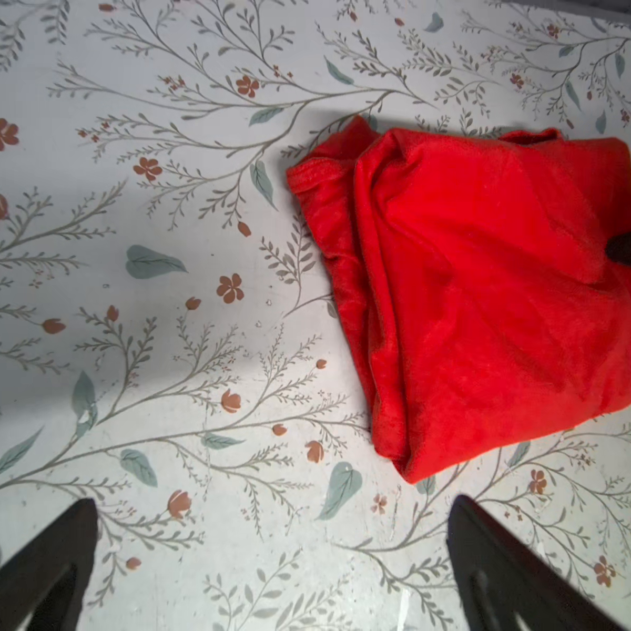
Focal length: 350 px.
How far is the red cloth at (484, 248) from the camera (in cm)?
21.6
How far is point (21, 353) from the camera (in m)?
0.17
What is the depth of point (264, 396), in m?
0.20
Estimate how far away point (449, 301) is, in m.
0.22
